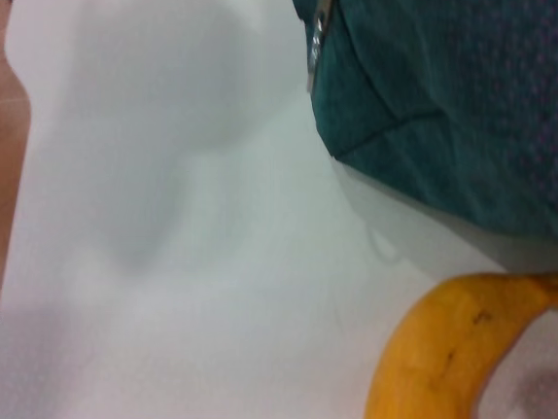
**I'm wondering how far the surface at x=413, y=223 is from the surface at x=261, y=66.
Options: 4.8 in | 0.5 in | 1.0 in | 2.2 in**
4.8 in

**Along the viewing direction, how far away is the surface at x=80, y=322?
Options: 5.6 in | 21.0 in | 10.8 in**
10.8 in

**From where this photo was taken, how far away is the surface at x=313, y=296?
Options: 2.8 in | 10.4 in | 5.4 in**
10.4 in

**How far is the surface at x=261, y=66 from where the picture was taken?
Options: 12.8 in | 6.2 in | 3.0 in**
12.8 in

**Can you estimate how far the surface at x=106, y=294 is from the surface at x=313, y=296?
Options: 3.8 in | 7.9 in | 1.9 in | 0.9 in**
3.8 in

